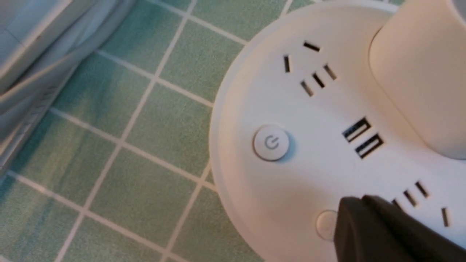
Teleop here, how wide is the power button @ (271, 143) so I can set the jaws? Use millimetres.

16 mm wide.

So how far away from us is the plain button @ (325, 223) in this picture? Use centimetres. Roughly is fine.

14 cm from the camera.

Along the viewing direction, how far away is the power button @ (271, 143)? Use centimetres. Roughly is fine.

Maybe 14 cm.

